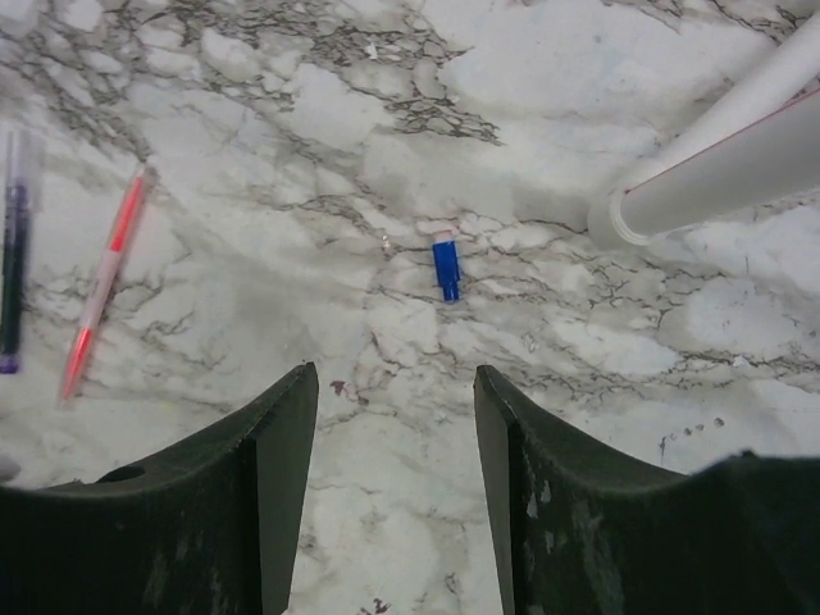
If the image is rotated 180 degrees, which side of the blue cap at (445, 256) does the blue pen at (13, 319) end up on: left or right? Format: JSON
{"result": "right"}
If columns are counted from the image's right edge, is the pink-red pen at (132, 201)'s column number minus the blue cap at (445, 256)'s negative or positive? Format: JSON
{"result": "positive"}
If someone wants the gripper to touch the pink-red pen at (132, 201), which way, left or right, should they move it in the camera's view? Format: JSON
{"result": "left"}
